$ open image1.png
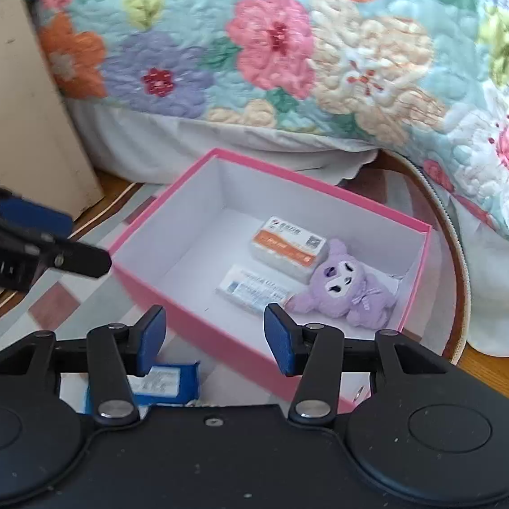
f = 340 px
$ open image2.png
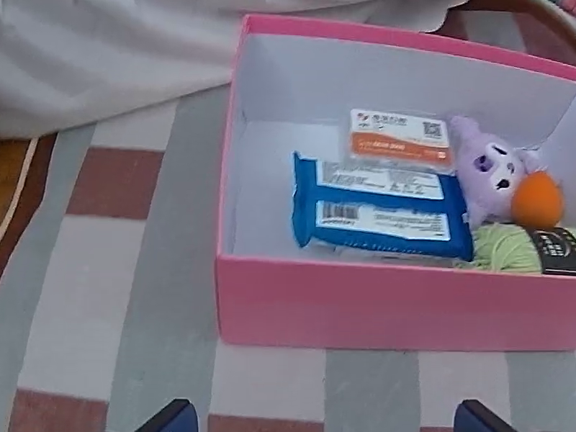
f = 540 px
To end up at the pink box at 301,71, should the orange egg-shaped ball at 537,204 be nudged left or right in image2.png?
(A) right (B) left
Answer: (B)
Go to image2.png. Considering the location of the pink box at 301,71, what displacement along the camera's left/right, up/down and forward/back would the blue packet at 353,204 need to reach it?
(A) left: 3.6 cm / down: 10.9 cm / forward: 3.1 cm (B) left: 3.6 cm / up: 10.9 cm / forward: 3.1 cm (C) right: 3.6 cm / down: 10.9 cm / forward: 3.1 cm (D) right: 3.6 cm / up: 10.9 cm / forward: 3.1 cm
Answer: (B)
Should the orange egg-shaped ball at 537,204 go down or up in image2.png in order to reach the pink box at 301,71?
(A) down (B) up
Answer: (B)
